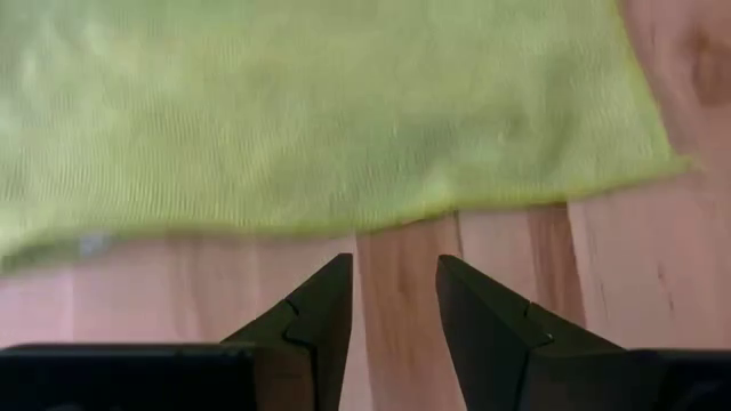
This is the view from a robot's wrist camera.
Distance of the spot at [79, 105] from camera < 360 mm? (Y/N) Y
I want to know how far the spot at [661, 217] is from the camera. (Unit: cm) approximately 14.1 cm
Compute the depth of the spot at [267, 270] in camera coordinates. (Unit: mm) approximately 155 mm
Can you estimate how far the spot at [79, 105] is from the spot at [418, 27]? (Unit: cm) approximately 16.1 cm
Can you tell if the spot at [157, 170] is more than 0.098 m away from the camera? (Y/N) Y
